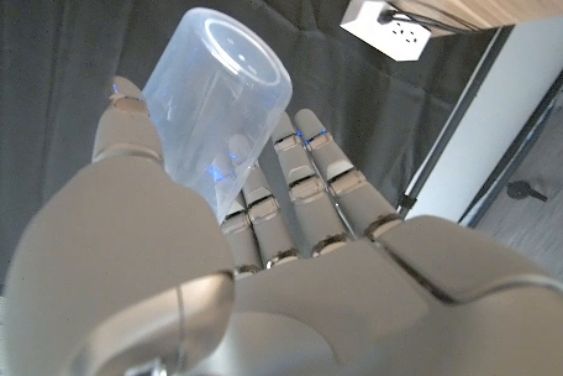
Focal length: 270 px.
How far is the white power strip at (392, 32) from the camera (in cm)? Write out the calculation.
Real size ≈ 15.4 cm
Edge pixels: (348, 5), (422, 50)
Apparent size = sqrt((422 - 348)^2 + (50 - 5)^2) = 87 px
Depth = focal length * real size / apparent size = 270 * 15.4 / 87 = 47.8 cm
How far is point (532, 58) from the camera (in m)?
1.29
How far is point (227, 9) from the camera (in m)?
0.50
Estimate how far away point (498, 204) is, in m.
1.40
